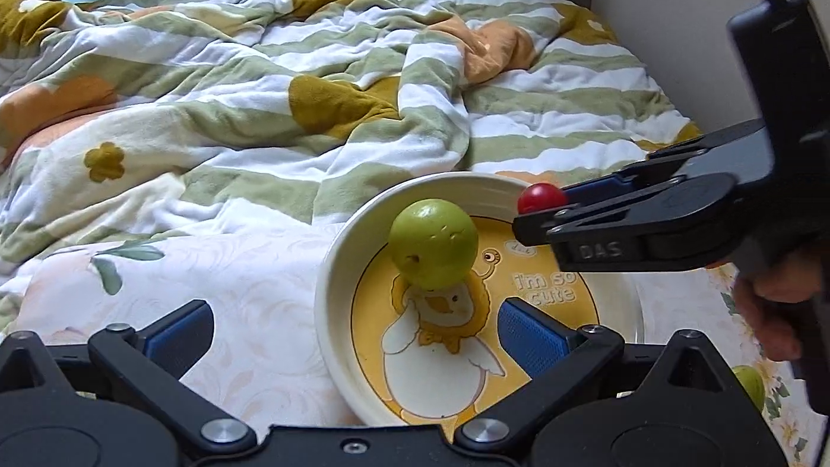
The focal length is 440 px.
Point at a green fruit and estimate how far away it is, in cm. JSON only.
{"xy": [432, 239], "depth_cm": 24.4}
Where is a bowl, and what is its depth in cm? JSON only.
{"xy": [406, 354], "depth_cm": 24.3}
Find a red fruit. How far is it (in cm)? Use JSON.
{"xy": [541, 196], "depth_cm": 23.2}
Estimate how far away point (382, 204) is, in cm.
28.1
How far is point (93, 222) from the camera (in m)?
0.549
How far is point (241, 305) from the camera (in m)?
0.271
